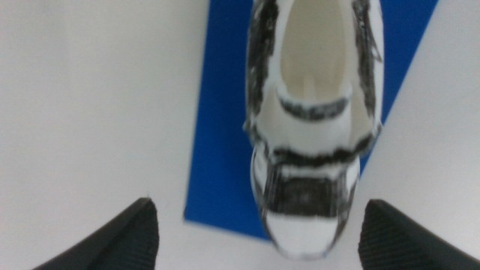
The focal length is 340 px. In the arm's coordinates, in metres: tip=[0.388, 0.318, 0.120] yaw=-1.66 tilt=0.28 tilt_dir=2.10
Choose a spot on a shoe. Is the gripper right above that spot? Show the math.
Shoe: at (311, 127)
Going straight down, the gripper lands at: (278, 152)
Gap right in the picture ≈ 0.014 m
Gap up in the picture ≈ 0.015 m
Picture right, in the arm's axes = (cos(yaw), sin(yaw)) = (cos(-1.66), sin(-1.66)) = (-0.089, -0.996)
Picture up, in the arm's axes = (-sin(yaw), cos(yaw)) = (0.996, -0.089)
Move = gap right · picture right + gap up · picture up = 0.014 · (-0.089, -0.996) + 0.015 · (0.996, -0.089) = (0.014, -0.015) m
Goal = tip + move = (0.388, 0.318) + (0.014, -0.015) = (0.402, 0.303) m
Distance to move = √(0.014² + (-0.015)²) = 0.021 m
Lined up (within 0.02 m)? 0.021 ≥ 0.02, so no
